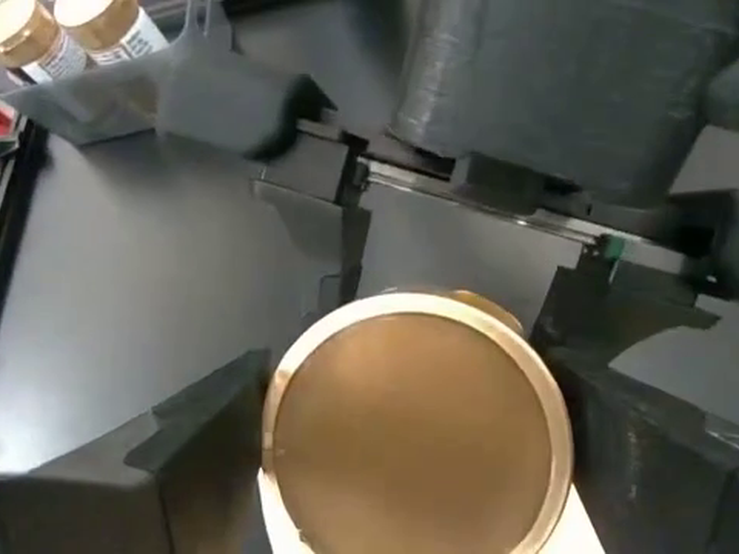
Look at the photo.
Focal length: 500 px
Input: Say the depth of point (210, 80). I need it in cm.
Output: around 13.3 cm
Input: Say the depth of point (710, 37). I need it in cm.
Output: around 7.5 cm
Input: Say the depth of point (379, 91). I need it in cm.
Output: around 42.6 cm
